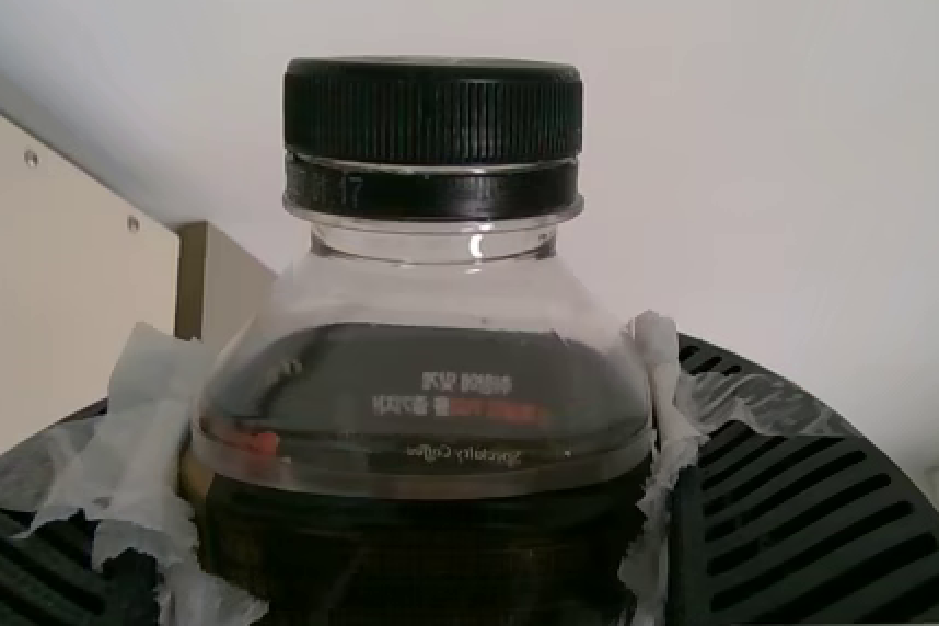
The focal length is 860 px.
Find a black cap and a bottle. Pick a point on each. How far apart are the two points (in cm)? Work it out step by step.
Black cap: pixel (432, 141), depth ≈ 9.4 cm
Bottle: pixel (368, 519), depth ≈ 8.7 cm
Offset in the image plane ≈ 4.0 cm
Depth offset = 9.4 - 8.7 = 0.7 cm
Distance = √(offset in the image plane² + depth offset²) = √(4.0² + 0.7²) = 4.1 cm
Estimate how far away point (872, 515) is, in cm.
8.6
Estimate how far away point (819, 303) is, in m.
1.019
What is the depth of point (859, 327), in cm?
108.9
